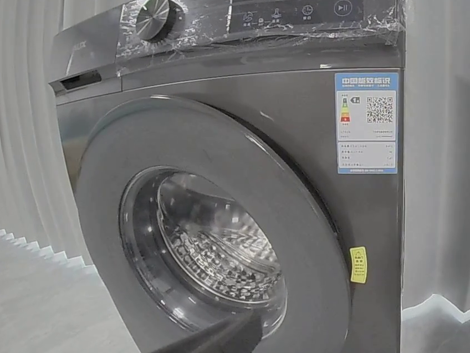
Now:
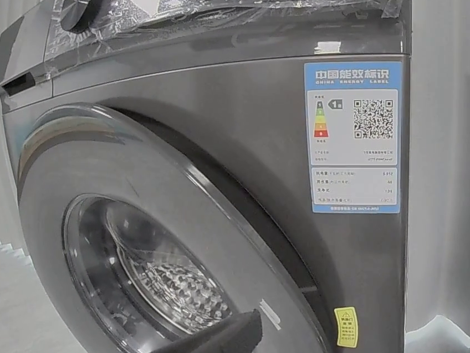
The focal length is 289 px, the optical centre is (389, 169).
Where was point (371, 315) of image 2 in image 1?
[376, 255]
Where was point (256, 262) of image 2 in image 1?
[300, 206]
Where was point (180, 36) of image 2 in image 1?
[245, 51]
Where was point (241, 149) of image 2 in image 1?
[288, 131]
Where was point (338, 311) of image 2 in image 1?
[352, 250]
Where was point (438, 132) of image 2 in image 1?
[432, 127]
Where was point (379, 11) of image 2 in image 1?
[383, 41]
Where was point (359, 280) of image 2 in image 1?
[368, 227]
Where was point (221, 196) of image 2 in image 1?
[278, 160]
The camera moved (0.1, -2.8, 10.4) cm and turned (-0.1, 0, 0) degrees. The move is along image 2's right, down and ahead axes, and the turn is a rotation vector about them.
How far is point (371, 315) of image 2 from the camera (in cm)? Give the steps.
In image 1: (376, 255)
Lens distortion: too large to triangulate
Depth ~ 24.9 cm
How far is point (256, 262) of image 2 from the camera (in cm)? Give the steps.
In image 1: (300, 206)
Lens distortion: too large to triangulate
Depth ~ 18.9 cm
